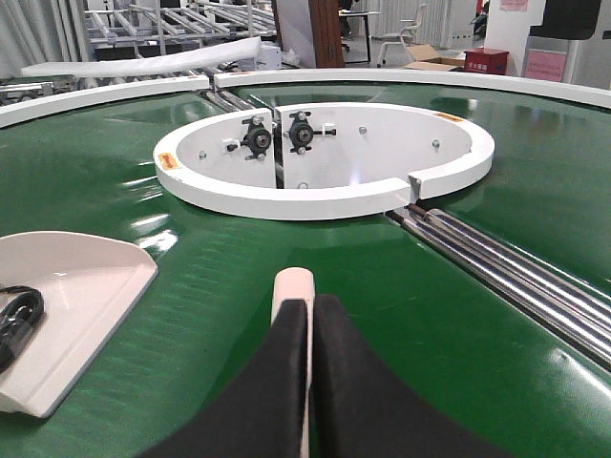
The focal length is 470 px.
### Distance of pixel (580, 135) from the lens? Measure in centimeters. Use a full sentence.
The range from the camera to pixel (580, 135) is 103 cm.

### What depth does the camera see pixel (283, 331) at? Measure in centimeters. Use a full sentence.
In camera coordinates, pixel (283, 331) has a depth of 10 cm.

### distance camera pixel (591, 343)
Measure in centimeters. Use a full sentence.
Pixel (591, 343) has a depth from the camera of 44 cm.

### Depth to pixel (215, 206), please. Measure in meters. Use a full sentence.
Pixel (215, 206) is at a depth of 0.69 m.

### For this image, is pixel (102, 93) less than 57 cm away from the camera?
no

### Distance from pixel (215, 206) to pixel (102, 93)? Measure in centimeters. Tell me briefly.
Straight-line distance, pixel (102, 93) to pixel (215, 206): 87 cm.

